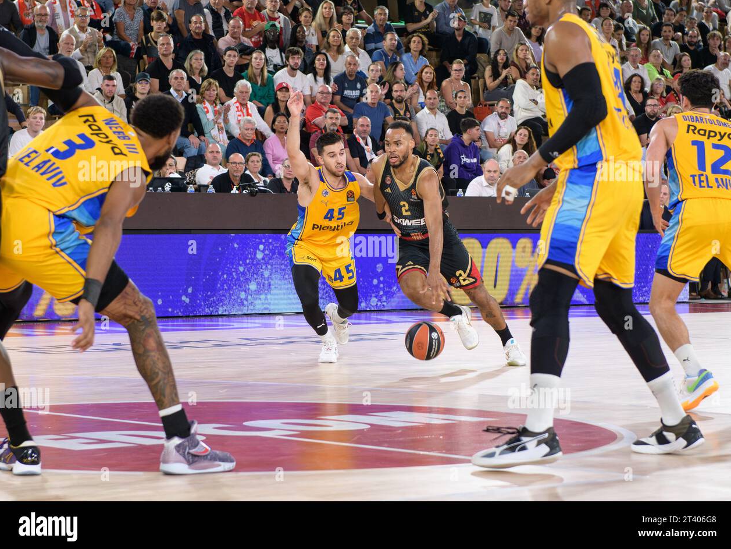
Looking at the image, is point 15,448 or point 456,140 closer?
point 15,448

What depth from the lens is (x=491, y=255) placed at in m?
14.9

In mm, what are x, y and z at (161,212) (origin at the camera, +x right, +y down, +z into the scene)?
(-2547, -776, 12599)

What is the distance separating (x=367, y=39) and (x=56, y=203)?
554 inches

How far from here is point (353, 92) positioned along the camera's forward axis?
1597cm

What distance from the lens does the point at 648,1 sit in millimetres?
22692

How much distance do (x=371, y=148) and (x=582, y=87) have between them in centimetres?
1095

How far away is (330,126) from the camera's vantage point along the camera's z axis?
1445cm

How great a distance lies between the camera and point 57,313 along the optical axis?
12429 millimetres

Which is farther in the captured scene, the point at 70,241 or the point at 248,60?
the point at 248,60

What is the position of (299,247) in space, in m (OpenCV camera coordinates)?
(-0.60, -0.25, 9.17)

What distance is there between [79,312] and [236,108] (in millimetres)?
10670

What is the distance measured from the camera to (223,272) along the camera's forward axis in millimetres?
13269

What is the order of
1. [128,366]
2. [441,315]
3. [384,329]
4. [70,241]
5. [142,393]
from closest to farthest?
[70,241], [142,393], [128,366], [384,329], [441,315]

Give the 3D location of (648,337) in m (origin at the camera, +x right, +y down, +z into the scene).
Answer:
(1.28, 0.28, 4.54)

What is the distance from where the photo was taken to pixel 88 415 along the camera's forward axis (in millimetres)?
5612

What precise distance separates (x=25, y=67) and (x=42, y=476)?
1695 mm

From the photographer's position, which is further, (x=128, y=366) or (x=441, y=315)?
(x=441, y=315)

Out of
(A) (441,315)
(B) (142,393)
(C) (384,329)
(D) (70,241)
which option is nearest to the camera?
(D) (70,241)

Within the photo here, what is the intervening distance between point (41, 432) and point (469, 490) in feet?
7.94

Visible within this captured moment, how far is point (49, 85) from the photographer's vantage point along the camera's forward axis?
4.23m

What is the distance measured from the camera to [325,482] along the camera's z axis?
385 centimetres

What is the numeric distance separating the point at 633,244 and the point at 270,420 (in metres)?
2.16
